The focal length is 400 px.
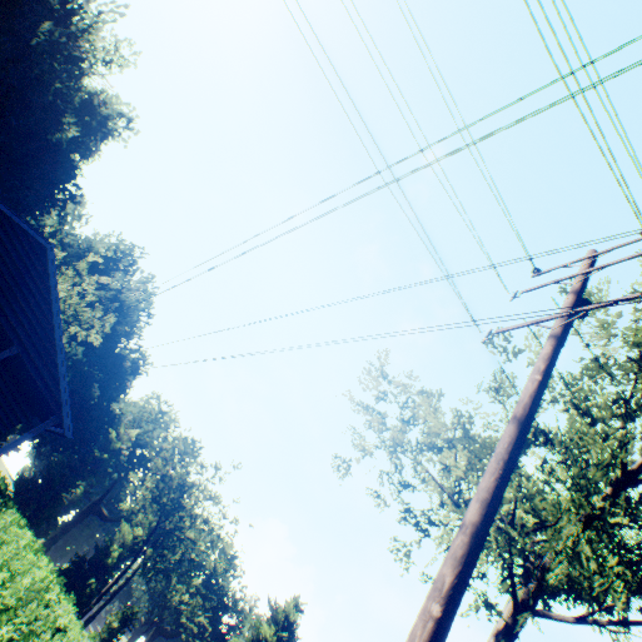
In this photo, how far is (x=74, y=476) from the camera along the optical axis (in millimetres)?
72412

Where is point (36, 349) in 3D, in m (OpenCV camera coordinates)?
(-8.96, 0.85, 12.05)

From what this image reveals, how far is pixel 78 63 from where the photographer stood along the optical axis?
4586 centimetres

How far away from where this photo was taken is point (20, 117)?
120 feet

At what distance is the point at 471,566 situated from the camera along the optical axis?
3.47 meters

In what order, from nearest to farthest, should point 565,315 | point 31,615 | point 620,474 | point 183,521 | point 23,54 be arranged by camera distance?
1. point 565,315
2. point 620,474
3. point 31,615
4. point 23,54
5. point 183,521

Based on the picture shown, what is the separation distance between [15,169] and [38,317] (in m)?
44.8

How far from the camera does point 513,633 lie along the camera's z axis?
11.2 meters

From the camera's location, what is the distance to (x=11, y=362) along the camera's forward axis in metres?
13.5

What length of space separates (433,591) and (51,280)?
525 inches

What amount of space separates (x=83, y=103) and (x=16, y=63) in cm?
1432

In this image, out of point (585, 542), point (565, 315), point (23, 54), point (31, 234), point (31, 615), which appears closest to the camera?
point (565, 315)

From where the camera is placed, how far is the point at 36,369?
12.0 metres

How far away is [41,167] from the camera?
4335 centimetres

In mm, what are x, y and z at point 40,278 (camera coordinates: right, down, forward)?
(-9145, -1424, 12315)

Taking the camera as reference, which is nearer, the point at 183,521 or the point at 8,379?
the point at 8,379

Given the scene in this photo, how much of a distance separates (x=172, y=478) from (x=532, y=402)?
188 ft

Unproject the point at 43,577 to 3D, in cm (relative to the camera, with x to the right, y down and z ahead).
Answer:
(-1151, 1045, 1649)

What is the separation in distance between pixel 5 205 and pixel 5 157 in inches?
1688

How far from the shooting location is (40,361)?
12.1 metres

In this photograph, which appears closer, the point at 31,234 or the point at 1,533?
the point at 31,234

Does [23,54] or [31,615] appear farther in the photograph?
[23,54]

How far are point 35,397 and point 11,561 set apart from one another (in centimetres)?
1195
